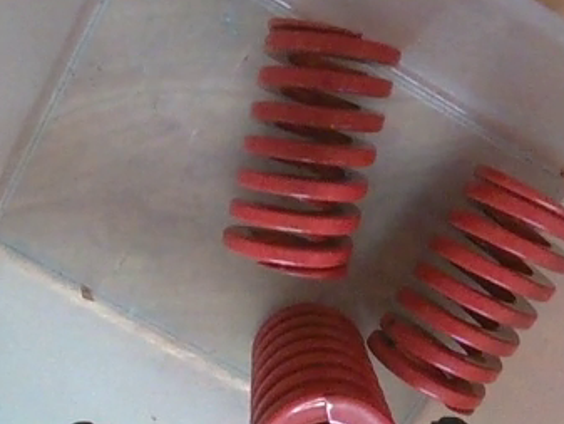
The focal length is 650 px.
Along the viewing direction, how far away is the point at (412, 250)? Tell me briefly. It's about 17.1 cm away.
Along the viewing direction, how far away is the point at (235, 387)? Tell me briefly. It's about 17.7 cm away.
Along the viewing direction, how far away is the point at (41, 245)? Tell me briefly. It's about 16.9 cm away.
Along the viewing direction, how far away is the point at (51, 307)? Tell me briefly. It's about 17.2 cm away.
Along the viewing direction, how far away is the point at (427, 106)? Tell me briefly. It's about 16.4 cm away.
